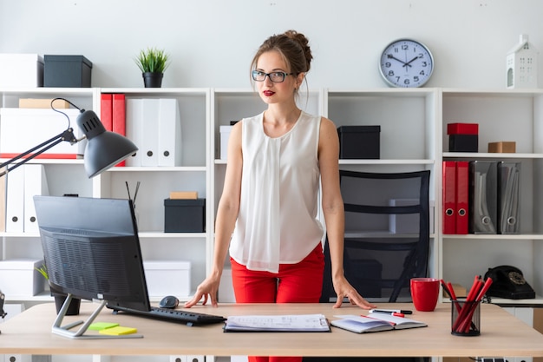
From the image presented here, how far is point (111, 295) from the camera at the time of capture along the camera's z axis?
5.49 ft

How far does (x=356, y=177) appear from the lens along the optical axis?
2803mm

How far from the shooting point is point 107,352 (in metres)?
1.53

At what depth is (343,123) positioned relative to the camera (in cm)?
371

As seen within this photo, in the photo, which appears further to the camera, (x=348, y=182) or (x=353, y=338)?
(x=348, y=182)

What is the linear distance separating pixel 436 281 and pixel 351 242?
809mm

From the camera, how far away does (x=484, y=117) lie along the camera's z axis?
3723mm

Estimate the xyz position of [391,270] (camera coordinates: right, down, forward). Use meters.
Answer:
(0.51, 0.38, 2.68)

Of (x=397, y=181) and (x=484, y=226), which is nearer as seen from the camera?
(x=397, y=181)

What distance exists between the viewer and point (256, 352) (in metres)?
1.51

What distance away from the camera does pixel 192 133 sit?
3.74m

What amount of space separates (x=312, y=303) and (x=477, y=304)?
0.62m

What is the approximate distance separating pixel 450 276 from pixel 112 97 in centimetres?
218

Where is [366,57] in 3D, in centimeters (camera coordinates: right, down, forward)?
(55, -71, 369)

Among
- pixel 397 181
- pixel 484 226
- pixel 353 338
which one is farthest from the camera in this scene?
pixel 484 226

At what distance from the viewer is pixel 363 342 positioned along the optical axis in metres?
1.57

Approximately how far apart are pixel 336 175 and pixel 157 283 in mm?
1634

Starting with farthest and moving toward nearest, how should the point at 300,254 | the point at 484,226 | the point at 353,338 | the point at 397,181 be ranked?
the point at 484,226 → the point at 397,181 → the point at 300,254 → the point at 353,338

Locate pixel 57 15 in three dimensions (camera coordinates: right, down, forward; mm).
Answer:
(-1251, -969, 3729)

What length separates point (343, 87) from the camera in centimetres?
364

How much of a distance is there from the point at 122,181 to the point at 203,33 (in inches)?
38.9

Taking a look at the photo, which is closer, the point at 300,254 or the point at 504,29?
the point at 300,254

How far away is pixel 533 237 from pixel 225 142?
174 centimetres
